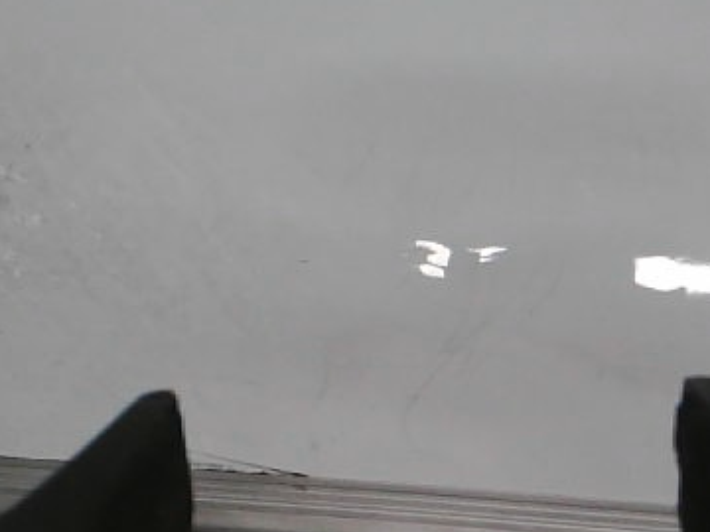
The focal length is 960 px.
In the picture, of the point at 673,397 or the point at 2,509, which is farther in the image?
the point at 2,509

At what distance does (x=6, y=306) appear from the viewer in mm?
336

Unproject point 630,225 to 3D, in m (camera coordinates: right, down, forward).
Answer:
(0.084, -0.012, 0.291)

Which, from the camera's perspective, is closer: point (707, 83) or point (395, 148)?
point (707, 83)

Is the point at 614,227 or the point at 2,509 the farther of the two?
the point at 2,509

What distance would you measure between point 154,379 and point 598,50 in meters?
0.18

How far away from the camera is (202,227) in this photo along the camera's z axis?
0.32 metres

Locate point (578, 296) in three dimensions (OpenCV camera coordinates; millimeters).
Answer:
(69, 10, 296)

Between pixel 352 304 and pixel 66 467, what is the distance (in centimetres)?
21.8

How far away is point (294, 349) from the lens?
317 mm

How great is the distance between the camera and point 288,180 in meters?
0.31

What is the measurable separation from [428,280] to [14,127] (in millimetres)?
147

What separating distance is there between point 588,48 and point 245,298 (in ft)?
0.44

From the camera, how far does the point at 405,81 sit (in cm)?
30.1

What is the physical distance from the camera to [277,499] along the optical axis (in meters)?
0.32

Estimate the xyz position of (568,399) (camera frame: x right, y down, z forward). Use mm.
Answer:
(66, 41, 300)

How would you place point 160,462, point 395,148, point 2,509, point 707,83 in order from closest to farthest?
point 160,462 → point 707,83 → point 395,148 → point 2,509

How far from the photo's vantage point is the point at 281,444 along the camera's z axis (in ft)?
1.05

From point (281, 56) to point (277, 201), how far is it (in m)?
0.05

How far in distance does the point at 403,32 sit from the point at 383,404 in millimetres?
118

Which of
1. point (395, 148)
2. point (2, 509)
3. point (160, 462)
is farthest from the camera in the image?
point (2, 509)

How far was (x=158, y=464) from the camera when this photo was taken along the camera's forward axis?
3.99 inches

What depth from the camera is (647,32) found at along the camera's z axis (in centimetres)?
28.4
